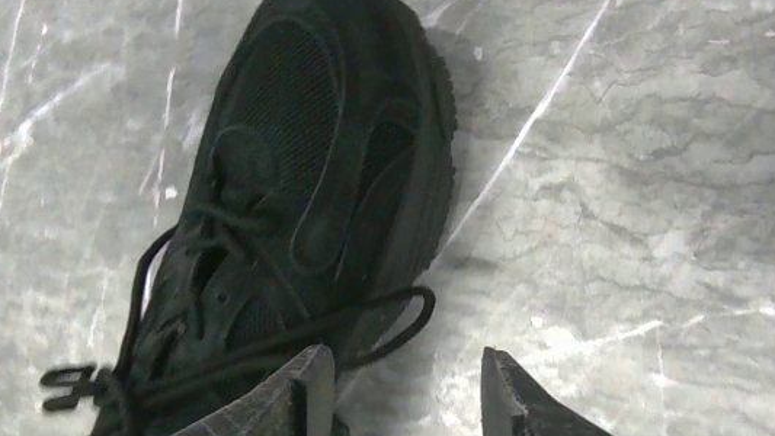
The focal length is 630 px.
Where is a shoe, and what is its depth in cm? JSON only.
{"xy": [303, 239], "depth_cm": 21.4}
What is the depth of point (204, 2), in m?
0.30
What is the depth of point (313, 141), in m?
0.21
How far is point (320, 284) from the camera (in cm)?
21.9
